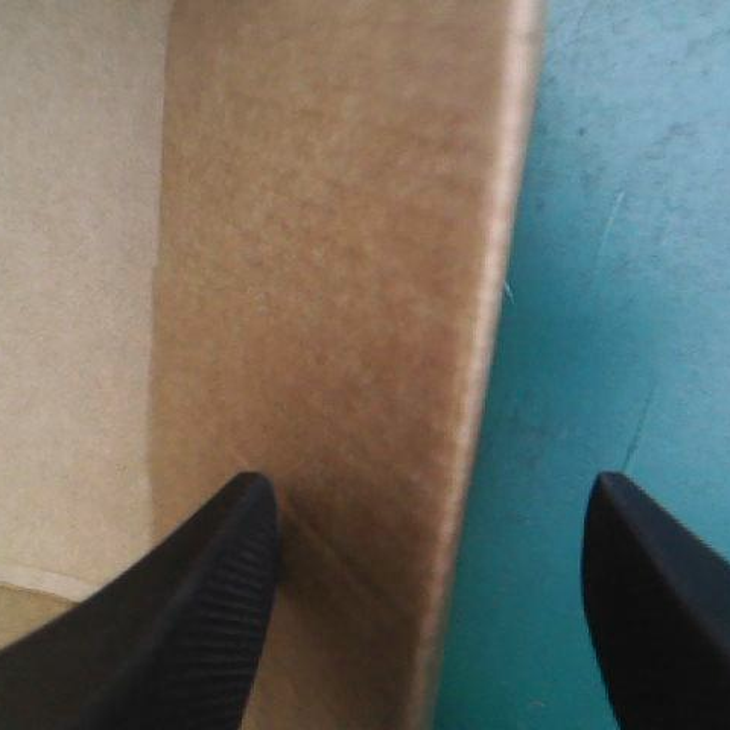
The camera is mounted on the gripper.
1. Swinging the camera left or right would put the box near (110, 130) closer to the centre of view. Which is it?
Left
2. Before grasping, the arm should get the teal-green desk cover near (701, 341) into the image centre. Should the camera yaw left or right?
Right
